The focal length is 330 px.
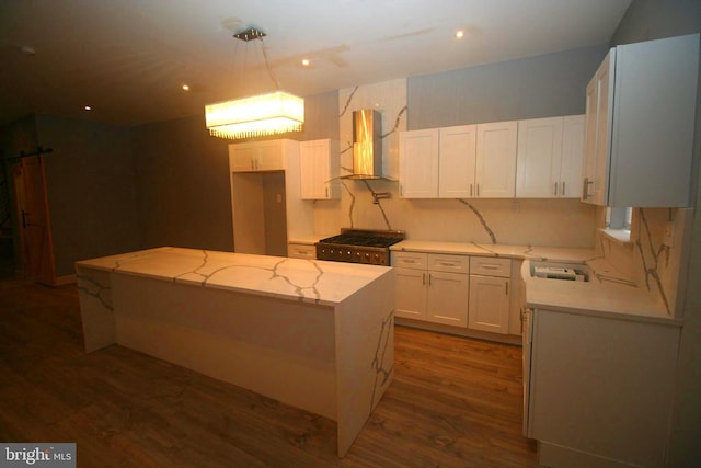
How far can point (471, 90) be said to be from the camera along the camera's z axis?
3.45 m

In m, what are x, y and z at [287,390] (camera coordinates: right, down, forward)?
(-0.43, 1.07, 2.28)

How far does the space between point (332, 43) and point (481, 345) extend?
3.00m

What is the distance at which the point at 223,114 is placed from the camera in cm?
234

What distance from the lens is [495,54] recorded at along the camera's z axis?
10.2 ft

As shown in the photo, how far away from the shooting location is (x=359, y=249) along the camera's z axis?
353cm

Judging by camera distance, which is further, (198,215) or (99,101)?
(198,215)

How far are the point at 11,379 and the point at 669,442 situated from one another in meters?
4.28

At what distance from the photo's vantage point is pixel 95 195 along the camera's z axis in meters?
5.78

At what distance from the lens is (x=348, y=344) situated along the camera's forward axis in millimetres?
1831

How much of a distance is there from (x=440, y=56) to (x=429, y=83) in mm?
492

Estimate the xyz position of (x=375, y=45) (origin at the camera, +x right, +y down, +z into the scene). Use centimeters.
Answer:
(21, -162, 287)

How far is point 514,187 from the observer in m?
3.10

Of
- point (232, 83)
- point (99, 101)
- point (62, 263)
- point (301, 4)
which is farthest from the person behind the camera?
point (62, 263)

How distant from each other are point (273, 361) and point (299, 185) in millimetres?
2460

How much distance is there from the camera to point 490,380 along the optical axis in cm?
253

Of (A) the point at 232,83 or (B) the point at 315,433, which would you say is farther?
(A) the point at 232,83

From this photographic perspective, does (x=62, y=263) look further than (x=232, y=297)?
Yes

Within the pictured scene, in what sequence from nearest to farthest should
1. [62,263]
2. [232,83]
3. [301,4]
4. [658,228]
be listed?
[658,228]
[301,4]
[232,83]
[62,263]

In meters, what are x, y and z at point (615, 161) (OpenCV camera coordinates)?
(1.26, -0.35, 1.59)

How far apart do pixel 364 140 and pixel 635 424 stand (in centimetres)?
312

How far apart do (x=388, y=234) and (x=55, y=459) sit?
3.21 meters

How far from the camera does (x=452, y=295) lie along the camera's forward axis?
321 centimetres
